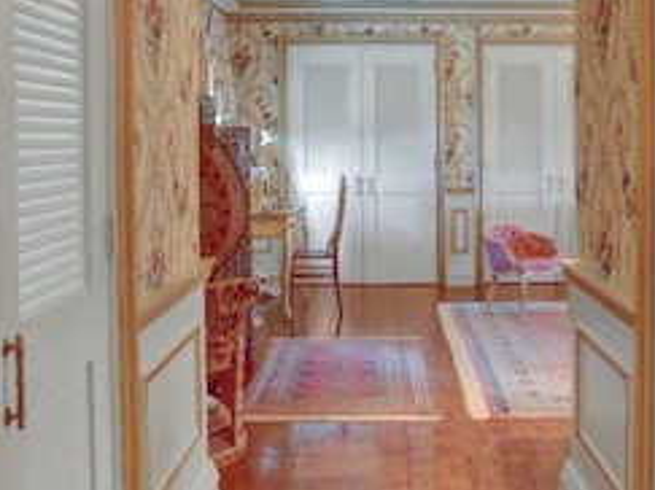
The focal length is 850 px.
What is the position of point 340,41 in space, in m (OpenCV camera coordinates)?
(0.13, -1.82, 7.42)

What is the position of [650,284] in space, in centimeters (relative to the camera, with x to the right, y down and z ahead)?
(80, 9, 204)

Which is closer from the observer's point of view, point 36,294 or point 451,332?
point 36,294

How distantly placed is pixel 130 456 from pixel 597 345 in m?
1.40

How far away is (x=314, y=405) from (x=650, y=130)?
2690 millimetres

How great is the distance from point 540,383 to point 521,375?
176 millimetres

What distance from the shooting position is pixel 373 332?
5.88 meters

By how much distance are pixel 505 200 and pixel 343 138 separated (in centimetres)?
156

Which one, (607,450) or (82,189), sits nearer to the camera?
(82,189)

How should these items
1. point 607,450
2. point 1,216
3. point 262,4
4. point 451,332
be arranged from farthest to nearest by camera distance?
point 262,4
point 451,332
point 607,450
point 1,216

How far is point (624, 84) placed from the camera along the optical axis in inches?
87.6

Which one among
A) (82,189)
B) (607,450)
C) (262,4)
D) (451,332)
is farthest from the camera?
(262,4)

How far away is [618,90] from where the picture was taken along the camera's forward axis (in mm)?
2284

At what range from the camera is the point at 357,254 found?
767 centimetres

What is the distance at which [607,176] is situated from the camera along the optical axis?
2.46 m

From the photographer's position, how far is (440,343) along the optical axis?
18.3ft

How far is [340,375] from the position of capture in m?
4.82

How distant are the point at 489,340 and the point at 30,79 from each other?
4.35m

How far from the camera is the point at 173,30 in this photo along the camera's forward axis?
2.57 meters

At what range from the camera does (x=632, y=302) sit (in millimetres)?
2215

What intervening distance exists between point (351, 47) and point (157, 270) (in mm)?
5352

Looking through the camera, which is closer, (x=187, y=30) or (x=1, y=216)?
(x=1, y=216)

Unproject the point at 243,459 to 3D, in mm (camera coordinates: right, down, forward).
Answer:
(-327, 867, 3649)
